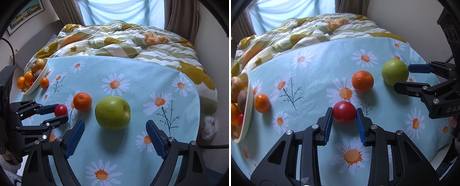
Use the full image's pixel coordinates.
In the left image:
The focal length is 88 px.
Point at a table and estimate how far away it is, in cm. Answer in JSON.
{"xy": [143, 74], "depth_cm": 18.8}
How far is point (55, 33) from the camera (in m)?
0.95
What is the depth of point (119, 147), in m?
0.13
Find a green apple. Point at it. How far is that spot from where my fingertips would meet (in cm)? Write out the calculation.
Where the fingertips would meet: at (115, 122), depth ≈ 12.9 cm
Green apple: at (112, 112), depth ≈ 10.8 cm
Forward = object depth − fingertip depth = 10.8 − 12.9 = -2.1 cm
Right of the fingertips ≈ -0.3 cm
Down from the fingertips ≈ -1.8 cm
Straight-line distance = √(forward² + right² + down²) = √((-2.1)² + (-0.3)² + (-1.8)²) = 2.8 cm
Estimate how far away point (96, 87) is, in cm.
19.2
